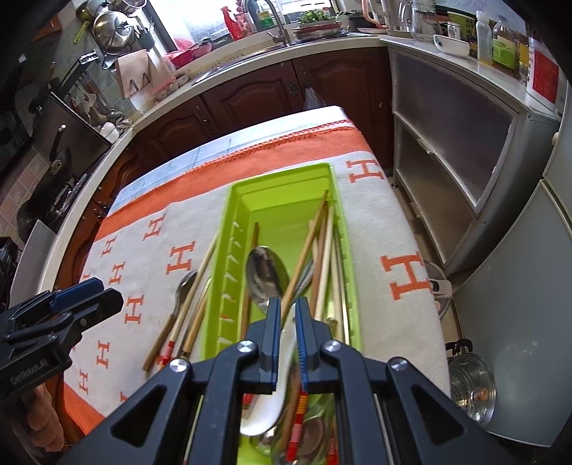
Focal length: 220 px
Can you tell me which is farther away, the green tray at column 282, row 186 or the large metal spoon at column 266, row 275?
The green tray is the farther one.
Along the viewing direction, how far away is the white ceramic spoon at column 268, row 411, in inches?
About 5.4 inches from the camera.
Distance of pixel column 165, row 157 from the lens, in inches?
It's about 33.2 inches away.
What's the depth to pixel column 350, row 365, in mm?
About 67 millimeters from the camera.
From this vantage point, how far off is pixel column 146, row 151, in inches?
Depth: 30.8 inches.
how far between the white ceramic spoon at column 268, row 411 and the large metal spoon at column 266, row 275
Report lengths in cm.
11.8 centimeters
